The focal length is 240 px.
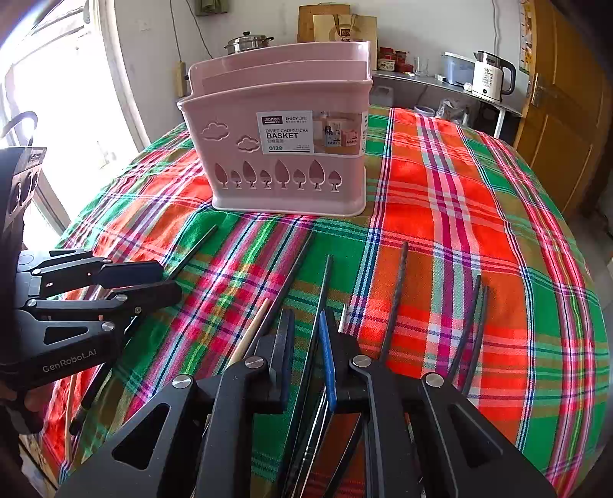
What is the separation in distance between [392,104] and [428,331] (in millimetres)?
1408

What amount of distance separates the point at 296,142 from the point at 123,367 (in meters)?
0.206

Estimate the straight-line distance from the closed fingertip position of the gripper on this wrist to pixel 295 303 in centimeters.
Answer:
1.8

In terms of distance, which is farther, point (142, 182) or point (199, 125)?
point (142, 182)

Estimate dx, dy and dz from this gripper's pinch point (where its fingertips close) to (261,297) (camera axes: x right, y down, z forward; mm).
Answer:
(-29, -10, 20)

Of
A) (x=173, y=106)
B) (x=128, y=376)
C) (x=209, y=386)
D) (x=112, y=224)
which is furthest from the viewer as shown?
(x=173, y=106)

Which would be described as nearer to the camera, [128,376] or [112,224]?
[128,376]

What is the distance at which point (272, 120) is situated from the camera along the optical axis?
14.0cm

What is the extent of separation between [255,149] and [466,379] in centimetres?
21.0

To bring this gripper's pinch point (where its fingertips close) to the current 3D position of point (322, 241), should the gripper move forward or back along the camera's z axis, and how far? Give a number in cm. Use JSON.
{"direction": "forward", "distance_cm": 4.5}

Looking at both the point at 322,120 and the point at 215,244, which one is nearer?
the point at 322,120

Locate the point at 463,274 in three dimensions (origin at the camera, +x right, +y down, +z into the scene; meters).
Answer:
(0.115, 0.013, 0.143)

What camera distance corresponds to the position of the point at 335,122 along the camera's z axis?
0.134 metres

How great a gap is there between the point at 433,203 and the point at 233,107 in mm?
187

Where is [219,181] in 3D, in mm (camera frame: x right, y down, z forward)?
(-77, -67, 194)

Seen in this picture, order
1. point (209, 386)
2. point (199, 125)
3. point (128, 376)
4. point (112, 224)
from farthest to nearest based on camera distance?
point (112, 224) → point (199, 125) → point (128, 376) → point (209, 386)

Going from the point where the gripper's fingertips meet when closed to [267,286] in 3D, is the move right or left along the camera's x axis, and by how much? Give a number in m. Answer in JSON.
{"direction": "left", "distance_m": 0.026}

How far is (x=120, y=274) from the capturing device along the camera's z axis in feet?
0.438

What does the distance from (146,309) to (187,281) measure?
4.5cm

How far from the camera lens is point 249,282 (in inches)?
6.12

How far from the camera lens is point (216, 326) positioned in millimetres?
137

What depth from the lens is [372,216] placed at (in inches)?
7.33

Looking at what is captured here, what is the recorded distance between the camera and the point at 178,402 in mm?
52

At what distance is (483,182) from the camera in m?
0.218

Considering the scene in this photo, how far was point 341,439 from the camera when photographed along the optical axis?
9.2 centimetres

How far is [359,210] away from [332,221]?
0.028m

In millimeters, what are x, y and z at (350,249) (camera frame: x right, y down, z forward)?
(33, -5, 167)
